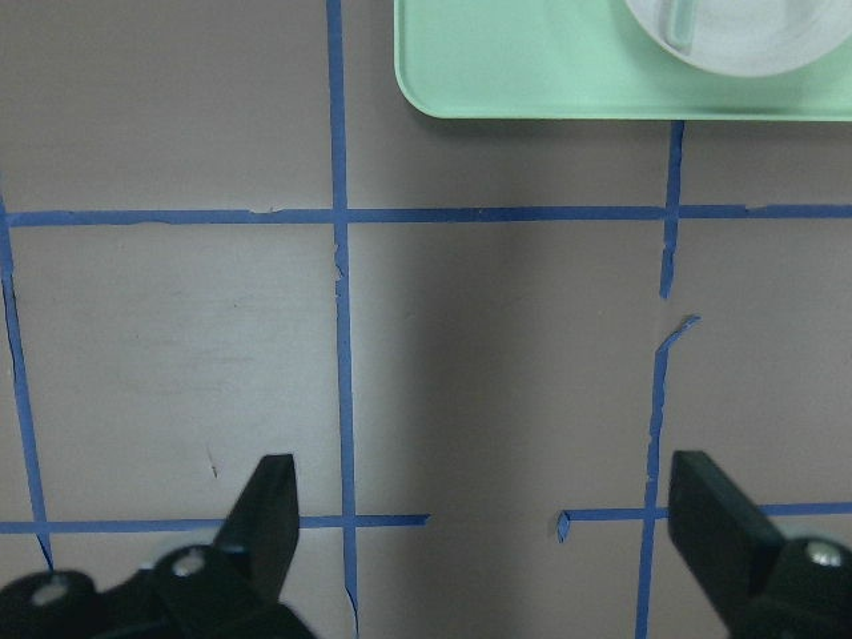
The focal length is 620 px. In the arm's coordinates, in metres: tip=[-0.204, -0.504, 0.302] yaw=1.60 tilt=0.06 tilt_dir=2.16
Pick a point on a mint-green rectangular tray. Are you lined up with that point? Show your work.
Mint-green rectangular tray: at (474, 59)
Going straight down, the gripper lands at: (439, 300)
Error right in the picture ≈ 0.027 m
Error up in the picture ≈ 0.165 m
Picture right, in the arm's axes = (cos(yaw), sin(yaw)) = (cos(1.60), sin(1.60)) = (-0.029, 1.000)
Picture up, in the arm's axes = (-sin(yaw), cos(yaw)) = (-1.000, -0.029)
Move = error right × picture right + error up × picture up = 0.027 × (-0.029, 1.000) + 0.165 × (-1.000, -0.029) = (-0.166, 0.022) m
Target = tip + move = (-0.204, -0.504) + (-0.166, 0.022) = (-0.370, -0.482) m
Distance to move = √((-0.166)² + 0.022²) = 0.167 m
Lined up (within 0.02 m)? 0.167 ≥ 0.02, so no
